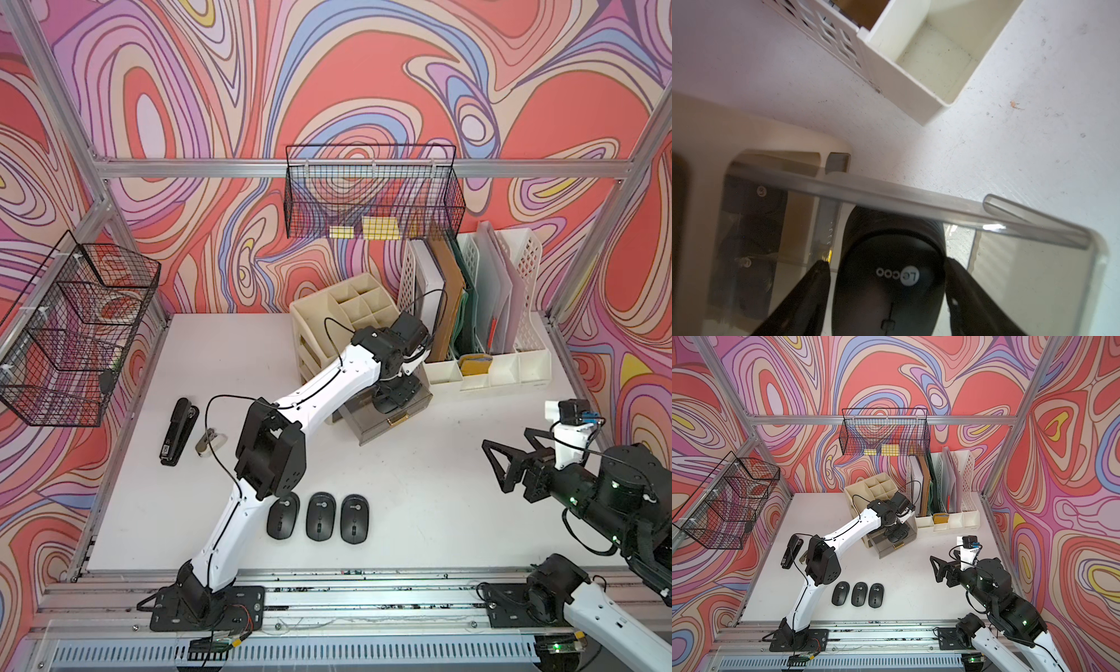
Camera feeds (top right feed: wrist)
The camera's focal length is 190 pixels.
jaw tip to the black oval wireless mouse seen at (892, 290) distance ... 1.1 centimeters
